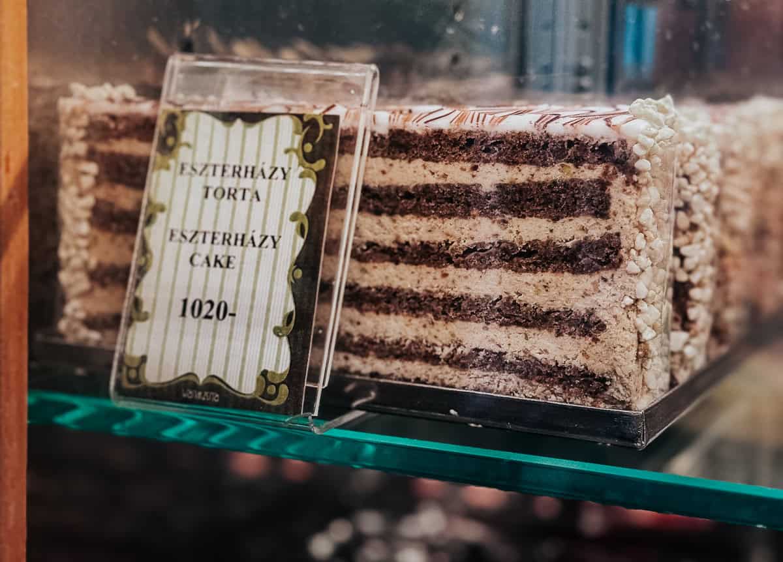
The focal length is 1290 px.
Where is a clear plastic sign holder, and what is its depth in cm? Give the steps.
Pixel: (244, 239)
Edge pixels: (210, 414), (282, 61)
Span in the image = √((282 − 210)² + (414 − 61)²) = 360 px
True span ≈ 9.5 cm
Depth = focal length × true span ÷ span in the image = 1290 × 9.5 ÷ 360 = 34.0 cm
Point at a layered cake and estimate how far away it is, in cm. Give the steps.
Pixel: (515, 251)
Edge pixels: (325, 274), (670, 230)
Span in the image = √((670 − 325)² + (274 − 230)²) = 348 px
True span ≈ 8.8 cm
Depth = focal length × true span ÷ span in the image = 1290 × 8.8 ÷ 348 = 32.6 cm
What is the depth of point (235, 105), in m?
0.351
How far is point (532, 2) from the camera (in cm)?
36.7
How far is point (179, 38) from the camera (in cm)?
38.0
